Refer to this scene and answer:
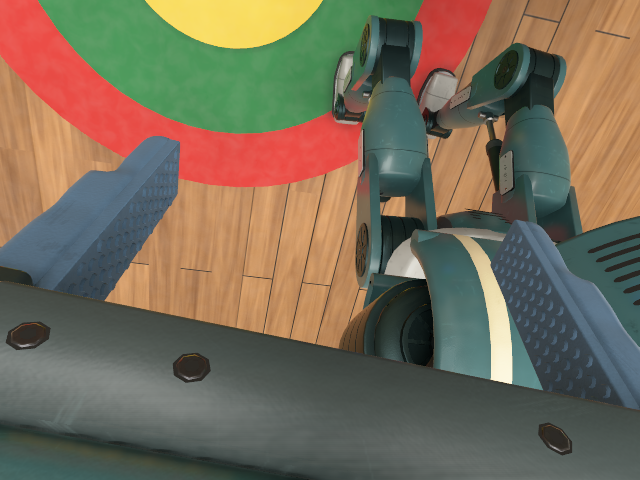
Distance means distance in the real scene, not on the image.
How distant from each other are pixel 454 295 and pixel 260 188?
1263 mm

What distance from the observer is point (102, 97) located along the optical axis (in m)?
1.282

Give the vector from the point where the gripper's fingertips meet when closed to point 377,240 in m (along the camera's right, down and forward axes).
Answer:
(0.075, 0.012, 0.507)

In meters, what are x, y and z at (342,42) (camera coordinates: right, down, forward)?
(0.061, -0.539, 1.237)

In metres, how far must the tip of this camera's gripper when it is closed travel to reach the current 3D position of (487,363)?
0.138

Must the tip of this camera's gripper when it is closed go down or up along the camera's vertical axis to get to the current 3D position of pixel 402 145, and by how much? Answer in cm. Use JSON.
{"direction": "up", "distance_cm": 13.8}

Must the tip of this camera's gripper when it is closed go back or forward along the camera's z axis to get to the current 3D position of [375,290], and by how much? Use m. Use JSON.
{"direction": "forward", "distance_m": 0.232}

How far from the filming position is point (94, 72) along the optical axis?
49.02 inches

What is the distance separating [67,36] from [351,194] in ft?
2.994

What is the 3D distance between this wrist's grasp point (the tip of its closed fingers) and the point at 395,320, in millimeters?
147

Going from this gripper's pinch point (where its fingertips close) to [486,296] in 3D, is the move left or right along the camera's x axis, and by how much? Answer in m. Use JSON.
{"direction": "right", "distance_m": 0.084}

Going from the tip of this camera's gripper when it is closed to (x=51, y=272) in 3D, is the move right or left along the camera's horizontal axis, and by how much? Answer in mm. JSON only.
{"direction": "left", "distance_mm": 59}

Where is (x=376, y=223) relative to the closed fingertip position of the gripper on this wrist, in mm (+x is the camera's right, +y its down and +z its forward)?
(75, -13, 518)

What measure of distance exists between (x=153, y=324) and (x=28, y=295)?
0.017m

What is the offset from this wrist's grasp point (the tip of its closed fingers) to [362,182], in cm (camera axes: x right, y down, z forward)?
(6.2, -8.4, 60.0)

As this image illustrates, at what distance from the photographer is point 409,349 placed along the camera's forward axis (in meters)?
0.271

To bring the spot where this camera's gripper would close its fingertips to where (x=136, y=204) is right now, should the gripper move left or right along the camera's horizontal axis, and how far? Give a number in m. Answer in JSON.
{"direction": "left", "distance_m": 0.055}

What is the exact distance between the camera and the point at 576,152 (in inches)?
57.75

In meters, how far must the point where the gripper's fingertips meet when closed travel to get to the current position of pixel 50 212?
0.086

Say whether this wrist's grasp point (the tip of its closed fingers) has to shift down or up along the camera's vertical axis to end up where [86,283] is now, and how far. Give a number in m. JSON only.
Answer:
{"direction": "down", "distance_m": 0.020}
